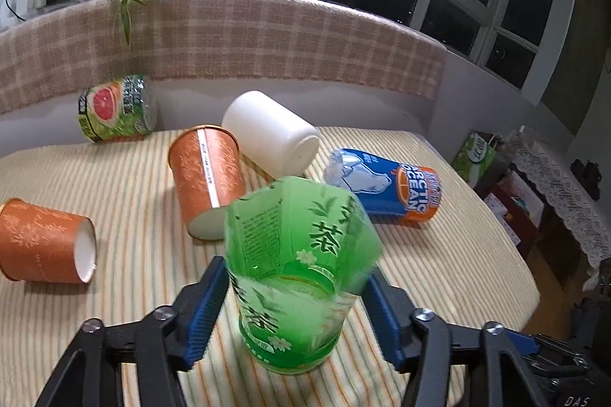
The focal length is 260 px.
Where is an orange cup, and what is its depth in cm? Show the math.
Position in the image: (203, 157)
Edge pixels: (176, 191), (241, 174)
Apparent size = √((241 - 176)² + (191 - 174)²) = 67 px
Real size ≈ 5.7 cm
Depth = focal length · real size / apparent size = 260 · 5.7 / 67 = 22.1 cm
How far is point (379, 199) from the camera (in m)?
0.246
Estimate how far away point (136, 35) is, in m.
0.247
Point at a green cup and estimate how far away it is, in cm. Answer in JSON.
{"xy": [303, 247], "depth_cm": 13.0}
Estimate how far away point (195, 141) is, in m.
0.211
